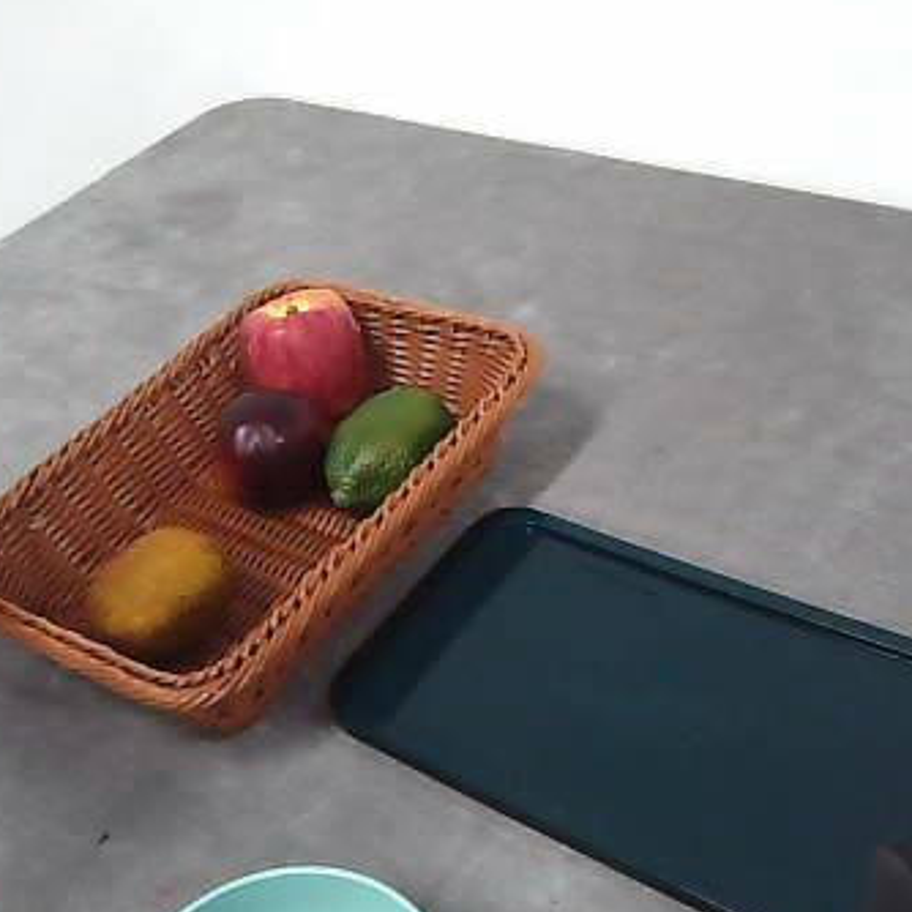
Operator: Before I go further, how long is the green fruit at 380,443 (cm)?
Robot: roughly 7 cm
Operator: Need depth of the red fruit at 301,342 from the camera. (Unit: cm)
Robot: roughly 65 cm
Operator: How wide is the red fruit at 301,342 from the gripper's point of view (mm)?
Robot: roughly 67 mm
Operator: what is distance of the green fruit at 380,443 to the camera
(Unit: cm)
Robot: roughly 61 cm
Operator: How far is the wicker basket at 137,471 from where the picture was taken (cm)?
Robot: roughly 66 cm
